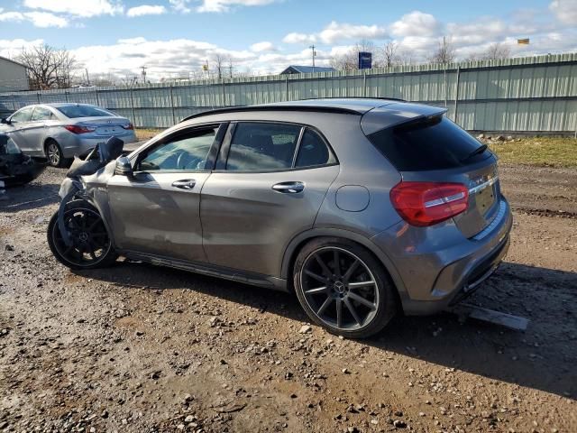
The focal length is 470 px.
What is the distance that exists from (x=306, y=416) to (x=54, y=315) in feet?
8.40

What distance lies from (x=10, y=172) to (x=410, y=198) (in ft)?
29.5

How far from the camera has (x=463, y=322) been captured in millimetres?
3584

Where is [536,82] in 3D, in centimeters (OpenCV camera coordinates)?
(830, -448, 1562)

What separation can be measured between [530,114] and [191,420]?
16.6 metres

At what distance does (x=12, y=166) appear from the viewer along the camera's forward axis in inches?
367

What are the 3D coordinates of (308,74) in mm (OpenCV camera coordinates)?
(862, -6031, 19844)

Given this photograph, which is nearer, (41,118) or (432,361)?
(432,361)

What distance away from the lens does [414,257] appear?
118 inches

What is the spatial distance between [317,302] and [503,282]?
1.85 m

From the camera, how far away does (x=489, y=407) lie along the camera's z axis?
2.68 m

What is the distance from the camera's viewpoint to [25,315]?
408cm

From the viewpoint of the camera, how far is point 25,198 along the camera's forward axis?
29.1 ft

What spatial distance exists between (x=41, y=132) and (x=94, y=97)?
1771 centimetres

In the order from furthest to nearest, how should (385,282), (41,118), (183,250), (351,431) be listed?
(41,118) > (183,250) > (385,282) > (351,431)

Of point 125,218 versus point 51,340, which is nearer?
point 51,340

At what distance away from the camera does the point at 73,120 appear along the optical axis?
11.8 metres

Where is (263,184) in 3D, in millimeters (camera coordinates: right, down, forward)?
(-190, -245, 3580)

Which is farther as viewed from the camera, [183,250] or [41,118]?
[41,118]

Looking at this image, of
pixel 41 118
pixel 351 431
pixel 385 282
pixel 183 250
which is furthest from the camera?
pixel 41 118

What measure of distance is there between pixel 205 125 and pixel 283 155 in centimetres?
89

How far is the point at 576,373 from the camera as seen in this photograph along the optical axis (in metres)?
2.93

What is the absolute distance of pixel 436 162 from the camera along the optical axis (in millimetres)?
3125
